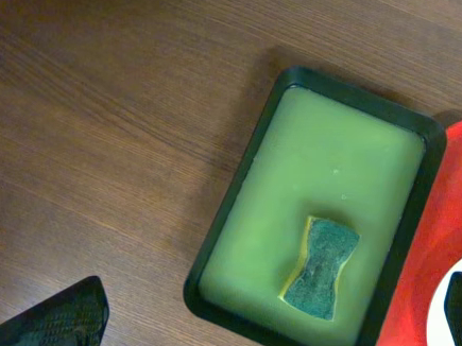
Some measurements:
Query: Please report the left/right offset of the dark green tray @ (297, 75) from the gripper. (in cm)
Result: right 2.0 cm
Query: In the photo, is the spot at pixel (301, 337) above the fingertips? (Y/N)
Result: N
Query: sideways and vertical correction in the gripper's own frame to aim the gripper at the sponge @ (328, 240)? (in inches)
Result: right 2.0 in / down 5.7 in
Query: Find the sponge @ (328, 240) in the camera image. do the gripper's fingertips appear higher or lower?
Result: lower
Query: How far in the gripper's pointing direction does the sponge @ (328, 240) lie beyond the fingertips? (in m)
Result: 0.213 m
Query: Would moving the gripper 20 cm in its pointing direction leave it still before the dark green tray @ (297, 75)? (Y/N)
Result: Y
